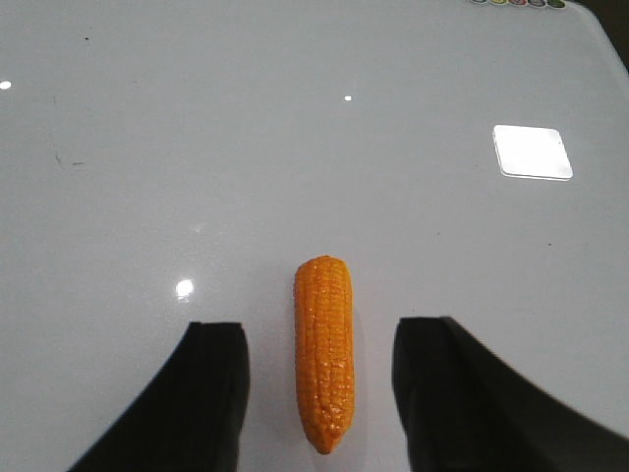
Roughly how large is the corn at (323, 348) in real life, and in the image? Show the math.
Real span ≈ 13.5 cm
Edge pixels: (322, 256), (326, 453)
Span in the image = √((326 - 322)² + (453 - 256)²) = 197 px
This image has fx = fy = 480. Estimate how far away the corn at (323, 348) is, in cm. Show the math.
Depth = focal length · real span / span in the image = 480 · 13.5 / 197 = 32.9 cm
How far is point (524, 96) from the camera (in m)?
0.57
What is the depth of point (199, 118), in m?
0.52
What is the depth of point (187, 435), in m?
0.08
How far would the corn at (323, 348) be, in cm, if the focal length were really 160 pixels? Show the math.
Depth = focal length · real span / span in the image = 160 · 13.5 / 197 = 11.0 cm
